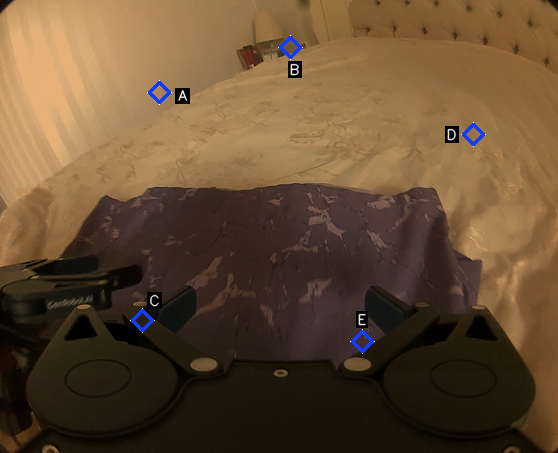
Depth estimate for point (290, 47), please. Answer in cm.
It's roughly 147.5 cm from the lens.

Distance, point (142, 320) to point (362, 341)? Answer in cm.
Roughly 13.6 cm.

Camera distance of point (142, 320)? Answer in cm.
7.5 cm or so.

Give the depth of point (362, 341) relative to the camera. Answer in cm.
Somewhere near 15.7 cm.

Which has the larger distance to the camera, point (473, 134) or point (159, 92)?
Farther: point (159, 92)

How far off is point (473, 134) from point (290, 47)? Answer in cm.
162.6 cm or so.

